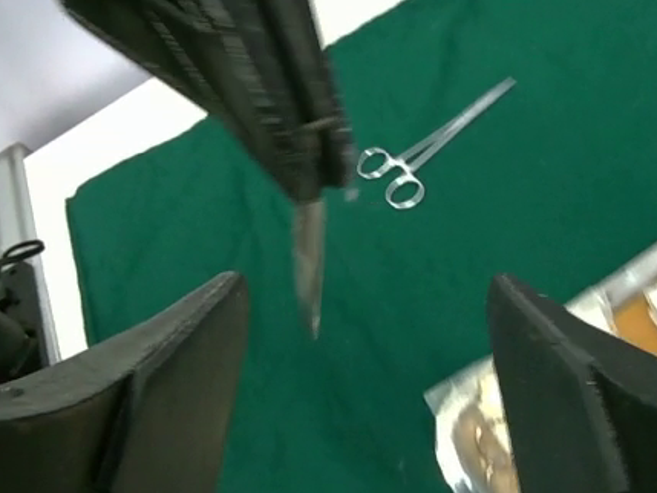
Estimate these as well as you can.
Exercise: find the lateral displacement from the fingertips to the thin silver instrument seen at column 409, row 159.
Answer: Right: 3.9 cm.
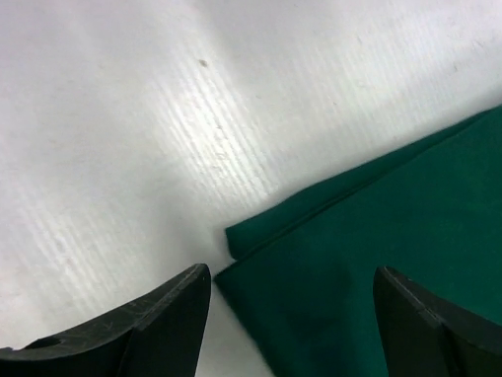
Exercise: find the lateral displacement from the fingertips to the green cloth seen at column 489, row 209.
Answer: Right: 10.3 cm.
